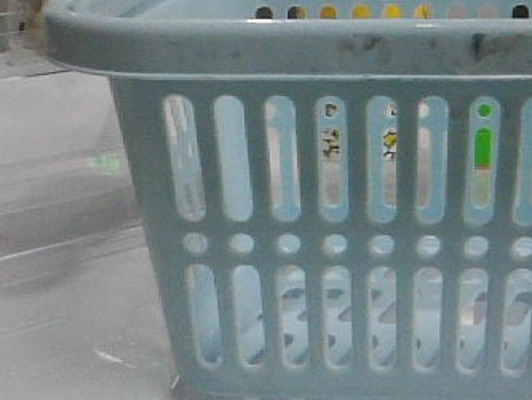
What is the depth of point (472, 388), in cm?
34.8
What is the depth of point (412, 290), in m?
0.327
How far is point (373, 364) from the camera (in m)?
0.347
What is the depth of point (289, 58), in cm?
26.4
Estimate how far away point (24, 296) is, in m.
0.460
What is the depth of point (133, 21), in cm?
26.3
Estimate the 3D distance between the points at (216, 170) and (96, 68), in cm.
5.8
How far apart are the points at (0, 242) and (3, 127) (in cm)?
27.9
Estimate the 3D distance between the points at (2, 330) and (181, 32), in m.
0.249
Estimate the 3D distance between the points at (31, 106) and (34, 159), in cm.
16.5
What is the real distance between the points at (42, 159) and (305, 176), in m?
0.454
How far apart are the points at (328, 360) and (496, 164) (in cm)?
11.8
